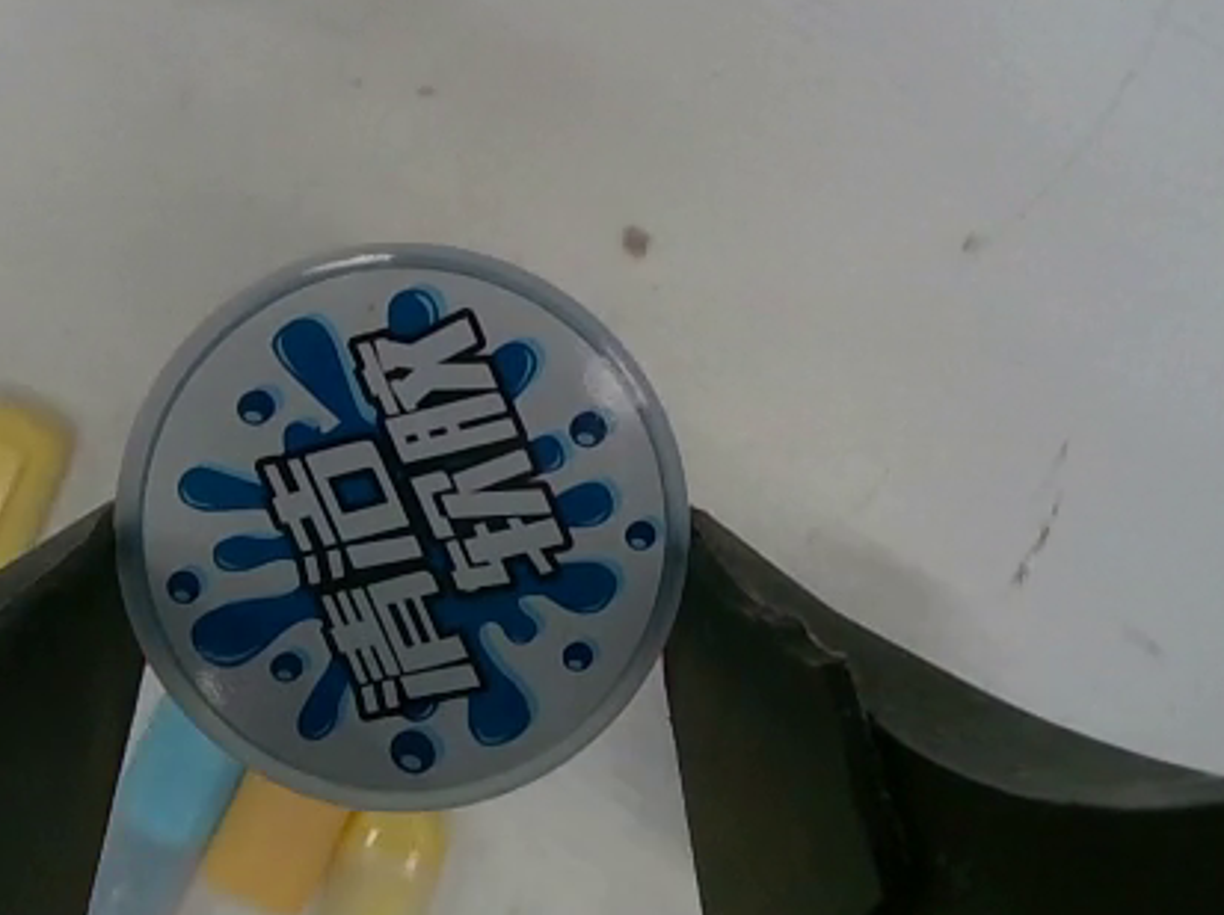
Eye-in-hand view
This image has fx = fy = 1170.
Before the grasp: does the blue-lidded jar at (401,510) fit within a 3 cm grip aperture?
no
